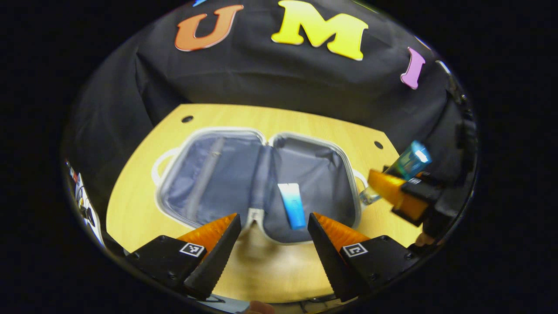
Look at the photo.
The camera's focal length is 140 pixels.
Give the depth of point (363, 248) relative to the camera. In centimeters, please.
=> Around 5.8 centimeters
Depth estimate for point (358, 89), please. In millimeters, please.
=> Around 410 millimeters
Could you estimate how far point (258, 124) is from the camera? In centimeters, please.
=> Around 44.9 centimeters
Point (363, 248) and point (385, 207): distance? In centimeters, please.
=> Around 38.0 centimeters
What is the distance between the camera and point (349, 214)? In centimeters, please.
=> Around 23.6 centimeters
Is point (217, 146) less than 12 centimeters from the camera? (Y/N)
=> N
